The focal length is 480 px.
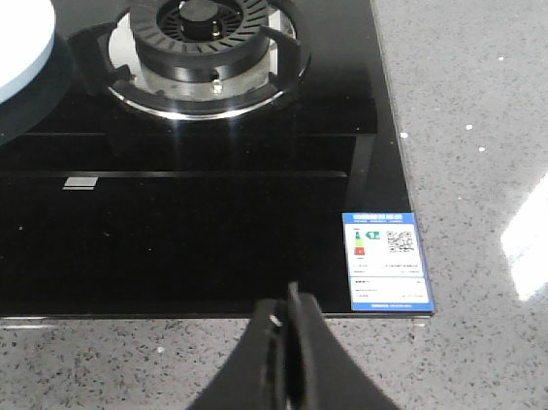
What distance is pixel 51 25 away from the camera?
1.259 feet

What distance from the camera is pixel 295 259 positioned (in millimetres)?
288

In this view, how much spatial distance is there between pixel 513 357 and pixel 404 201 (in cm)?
10.9

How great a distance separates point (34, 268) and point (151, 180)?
0.088 metres

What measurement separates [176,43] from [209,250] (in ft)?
0.548

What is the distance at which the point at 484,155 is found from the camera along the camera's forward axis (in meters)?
0.347

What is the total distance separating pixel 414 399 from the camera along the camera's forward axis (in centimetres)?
24.9

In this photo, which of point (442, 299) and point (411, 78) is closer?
point (442, 299)

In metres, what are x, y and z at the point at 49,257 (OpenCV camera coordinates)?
(-0.135, 0.031, 0.290)

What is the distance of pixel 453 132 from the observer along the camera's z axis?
14.20 inches

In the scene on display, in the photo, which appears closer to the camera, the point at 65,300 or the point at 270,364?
the point at 270,364

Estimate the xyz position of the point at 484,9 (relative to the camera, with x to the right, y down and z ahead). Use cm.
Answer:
(20.0, -18.6, 45.5)

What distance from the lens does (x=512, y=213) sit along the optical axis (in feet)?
1.043

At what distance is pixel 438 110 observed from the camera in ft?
1.229

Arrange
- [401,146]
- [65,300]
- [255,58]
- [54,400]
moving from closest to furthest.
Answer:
[54,400] < [65,300] < [401,146] < [255,58]

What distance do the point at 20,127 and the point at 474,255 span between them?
0.325 m

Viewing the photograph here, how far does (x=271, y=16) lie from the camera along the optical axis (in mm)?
407

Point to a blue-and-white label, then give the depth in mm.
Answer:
(387, 262), 287 mm
